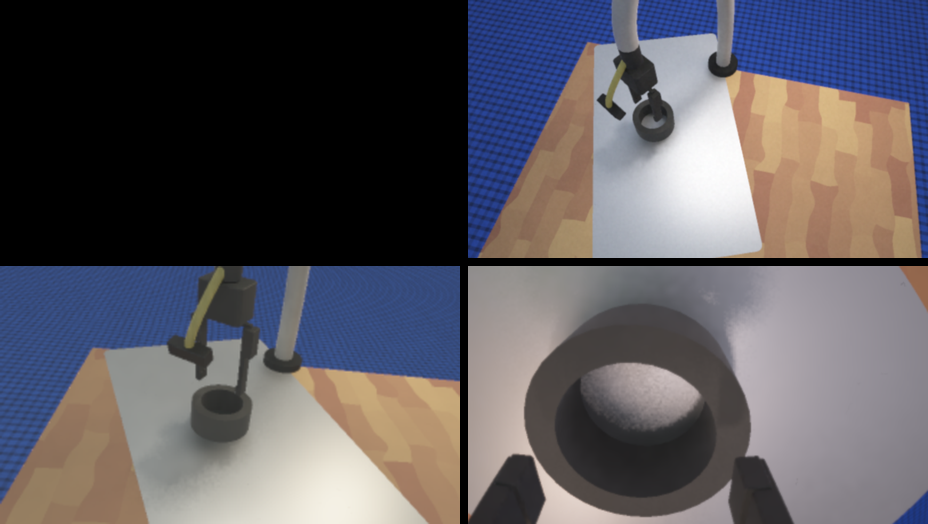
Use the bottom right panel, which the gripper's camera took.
[INFO] fingers to the roll of tape near [623, 464] forward along the tool axis: 6.5 cm
[INFO] the roll of tape near [623, 464] horizontal side vs hand: Left
